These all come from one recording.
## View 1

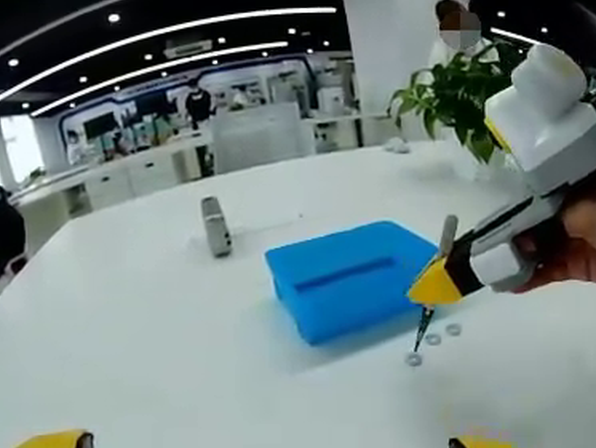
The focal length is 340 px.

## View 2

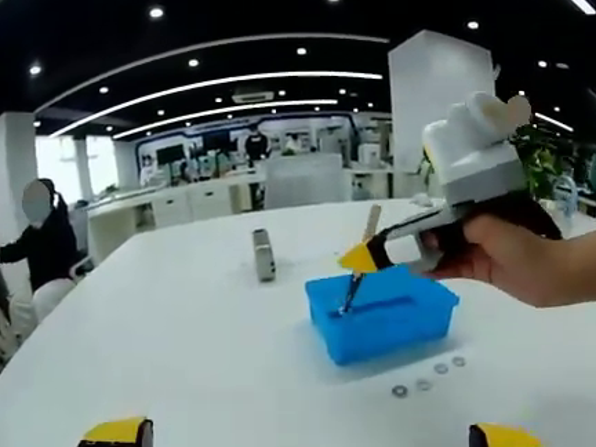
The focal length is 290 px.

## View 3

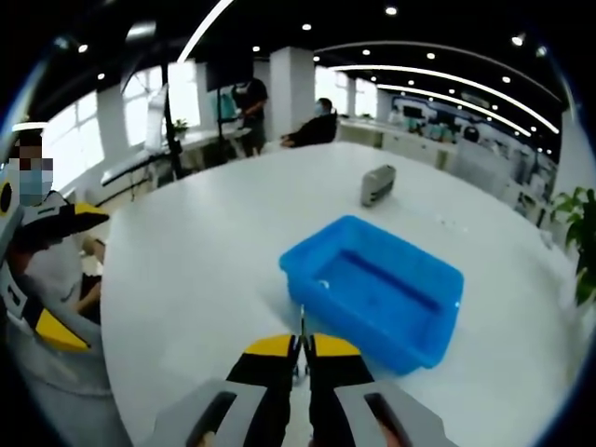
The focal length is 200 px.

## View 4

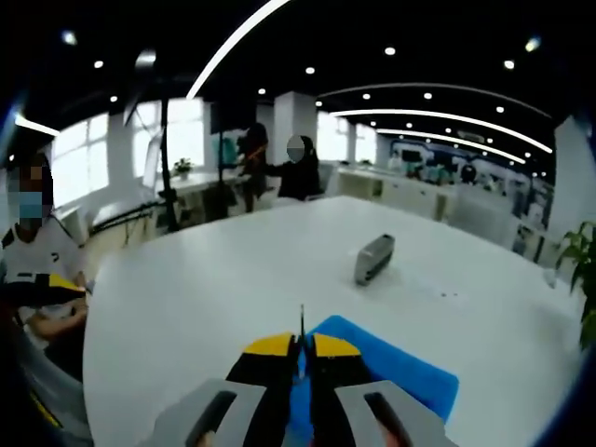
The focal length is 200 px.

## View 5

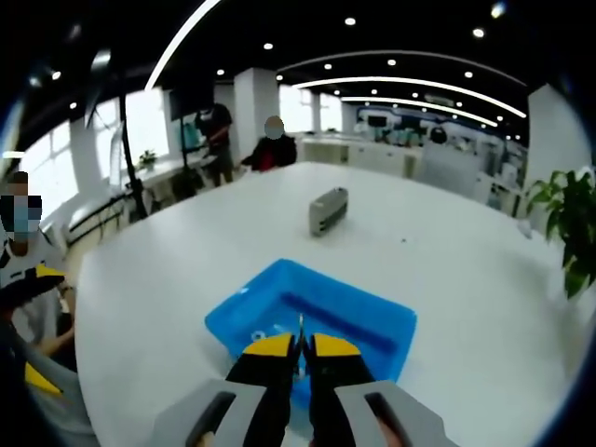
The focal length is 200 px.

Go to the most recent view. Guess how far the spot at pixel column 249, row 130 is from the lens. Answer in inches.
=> About 116.5 inches
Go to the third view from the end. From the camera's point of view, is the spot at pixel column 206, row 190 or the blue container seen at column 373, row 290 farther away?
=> The spot at pixel column 206, row 190
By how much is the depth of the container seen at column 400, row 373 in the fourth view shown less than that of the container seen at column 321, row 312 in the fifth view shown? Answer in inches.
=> 2.8 inches
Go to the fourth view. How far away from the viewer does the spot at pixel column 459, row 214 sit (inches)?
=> About 40.1 inches
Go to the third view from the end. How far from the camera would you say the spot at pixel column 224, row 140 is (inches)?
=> About 68.5 inches
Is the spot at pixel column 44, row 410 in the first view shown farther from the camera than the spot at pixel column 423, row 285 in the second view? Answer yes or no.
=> No
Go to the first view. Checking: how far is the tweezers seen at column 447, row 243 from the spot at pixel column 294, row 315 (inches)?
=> About 6.1 inches
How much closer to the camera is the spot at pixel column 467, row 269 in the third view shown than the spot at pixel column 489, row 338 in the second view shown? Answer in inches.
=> 2.4 inches
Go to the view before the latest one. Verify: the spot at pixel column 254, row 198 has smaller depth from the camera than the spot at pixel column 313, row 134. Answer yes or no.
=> Yes
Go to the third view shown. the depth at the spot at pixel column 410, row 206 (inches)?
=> About 15.4 inches
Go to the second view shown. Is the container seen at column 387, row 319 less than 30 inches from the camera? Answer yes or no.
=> Yes
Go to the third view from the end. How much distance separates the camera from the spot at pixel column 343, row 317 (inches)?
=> About 6.0 inches
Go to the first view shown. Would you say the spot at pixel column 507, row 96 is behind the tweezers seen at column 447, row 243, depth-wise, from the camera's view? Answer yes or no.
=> No
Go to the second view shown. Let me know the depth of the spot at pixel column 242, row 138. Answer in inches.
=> About 207.2 inches
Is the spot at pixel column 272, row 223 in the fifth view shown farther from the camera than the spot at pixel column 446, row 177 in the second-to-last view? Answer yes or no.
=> No
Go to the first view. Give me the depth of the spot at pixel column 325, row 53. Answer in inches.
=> About 201.3 inches
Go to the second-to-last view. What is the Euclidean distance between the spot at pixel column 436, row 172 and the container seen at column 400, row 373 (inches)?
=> About 206.1 inches
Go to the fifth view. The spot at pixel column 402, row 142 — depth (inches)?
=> About 157.8 inches
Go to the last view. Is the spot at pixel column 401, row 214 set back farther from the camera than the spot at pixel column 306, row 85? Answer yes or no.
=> No
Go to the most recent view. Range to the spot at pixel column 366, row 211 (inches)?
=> About 18.9 inches
